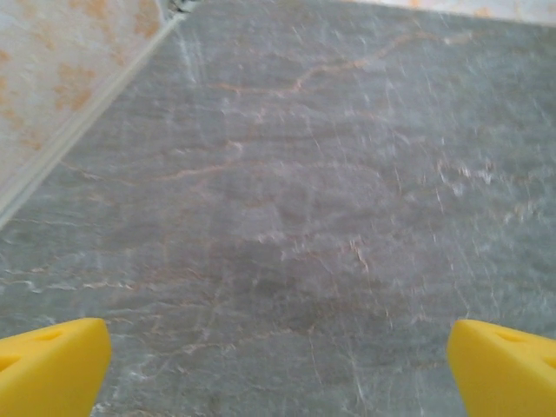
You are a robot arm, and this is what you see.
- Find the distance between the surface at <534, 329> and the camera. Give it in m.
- 0.176 meters.
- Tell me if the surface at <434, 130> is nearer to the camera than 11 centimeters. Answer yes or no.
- No.
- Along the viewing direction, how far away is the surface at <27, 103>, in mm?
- 302 millimeters.
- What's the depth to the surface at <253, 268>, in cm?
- 20.0 centimeters.
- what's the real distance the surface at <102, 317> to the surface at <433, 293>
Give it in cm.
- 18.3 centimeters.
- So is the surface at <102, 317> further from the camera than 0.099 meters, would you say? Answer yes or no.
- Yes.
